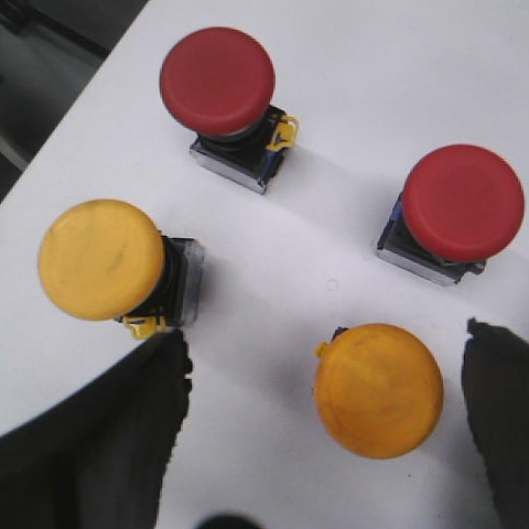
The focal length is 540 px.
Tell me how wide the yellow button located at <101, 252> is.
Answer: approximately 3.7 centimeters
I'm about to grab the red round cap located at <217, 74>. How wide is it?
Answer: approximately 3.7 centimeters
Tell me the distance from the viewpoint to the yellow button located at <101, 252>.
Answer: approximately 16.8 centimeters
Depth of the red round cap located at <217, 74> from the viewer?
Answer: approximately 18.0 centimeters
